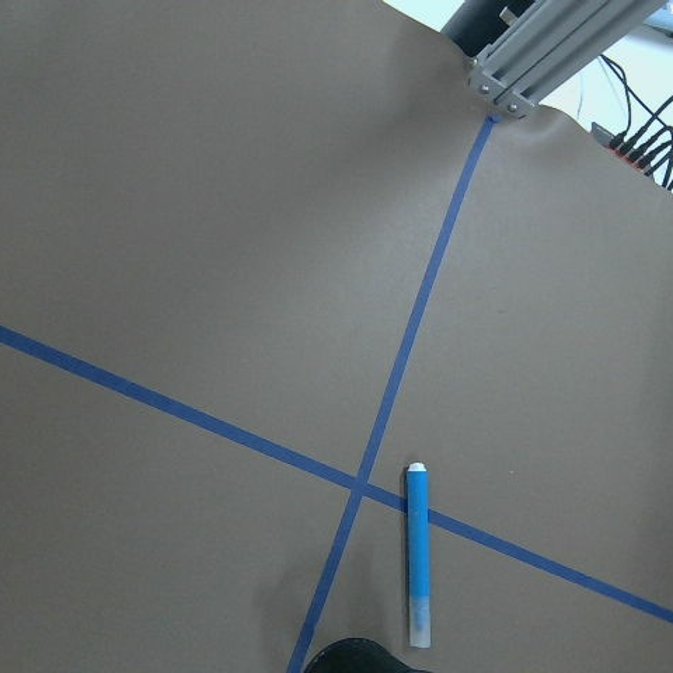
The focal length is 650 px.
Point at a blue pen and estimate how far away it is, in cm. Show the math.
Location: (417, 477)
Edges: (417, 463), (420, 646)
Size in pixels = sqrt((420 - 417)^2 + (646 - 463)^2) = 183 px
True size: about 13.6 cm
Distance = focal length * true size / size in pixels = 650 * 13.6 / 183 = 48.3 cm
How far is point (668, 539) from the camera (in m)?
0.601
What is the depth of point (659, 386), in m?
0.629
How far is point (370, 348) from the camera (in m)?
0.523
